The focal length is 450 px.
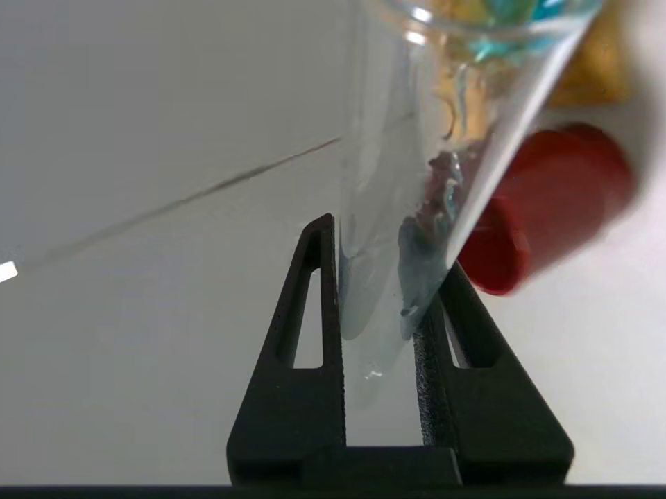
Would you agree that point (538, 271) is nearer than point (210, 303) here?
Yes

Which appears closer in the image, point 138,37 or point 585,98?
point 585,98

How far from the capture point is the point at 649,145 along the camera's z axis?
0.233 m

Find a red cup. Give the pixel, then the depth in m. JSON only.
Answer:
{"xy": [551, 202], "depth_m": 0.227}

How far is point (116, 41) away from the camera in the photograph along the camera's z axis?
0.329 m

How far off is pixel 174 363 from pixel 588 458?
0.388m

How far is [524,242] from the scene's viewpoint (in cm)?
22.2

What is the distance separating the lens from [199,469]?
0.454 m

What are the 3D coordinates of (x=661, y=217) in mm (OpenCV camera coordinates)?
(181, -18, 245)

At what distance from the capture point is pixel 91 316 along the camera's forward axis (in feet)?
1.233

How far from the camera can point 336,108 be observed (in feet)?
1.323

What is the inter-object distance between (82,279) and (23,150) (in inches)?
4.23

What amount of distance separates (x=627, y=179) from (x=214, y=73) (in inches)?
11.83

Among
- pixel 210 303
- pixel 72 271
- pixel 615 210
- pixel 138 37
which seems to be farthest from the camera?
pixel 210 303

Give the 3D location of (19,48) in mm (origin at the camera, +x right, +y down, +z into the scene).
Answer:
(-220, -142, 309)

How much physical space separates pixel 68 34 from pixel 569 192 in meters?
0.348

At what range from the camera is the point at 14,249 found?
341 millimetres

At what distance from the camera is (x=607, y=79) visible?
225mm
